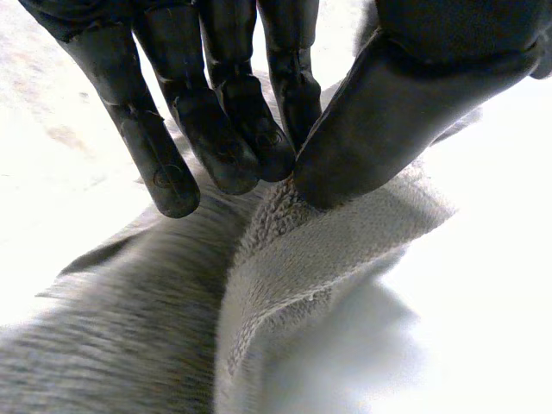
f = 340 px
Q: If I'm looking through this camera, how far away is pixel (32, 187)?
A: I'd say 22.6 inches.
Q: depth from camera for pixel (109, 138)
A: 25.3 inches.
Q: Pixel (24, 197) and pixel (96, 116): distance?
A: Straight line: 7.3 inches.
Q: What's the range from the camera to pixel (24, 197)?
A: Somewhere near 22.4 inches.
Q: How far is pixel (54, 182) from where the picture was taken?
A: It's roughly 23.4 inches from the lens.
